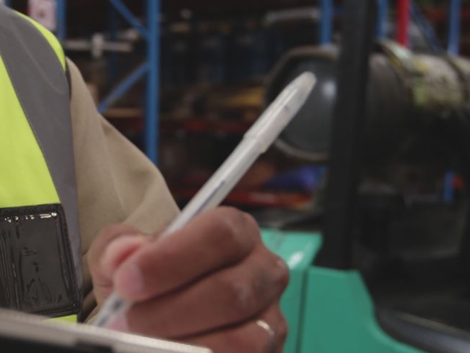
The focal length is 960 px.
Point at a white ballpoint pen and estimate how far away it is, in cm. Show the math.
Position in the image: (229, 173)
Edge pixels: (98, 325), (311, 75)
Apparent size = √((311 − 98)² + (325 − 75)²) = 328 px
True size ≈ 13.8 cm
Distance from the camera = focal length × true size ÷ apparent size = 960 × 13.8 ÷ 328 = 40.4 cm
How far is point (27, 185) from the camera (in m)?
0.57
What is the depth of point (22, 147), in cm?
57.9
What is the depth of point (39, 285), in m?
0.57
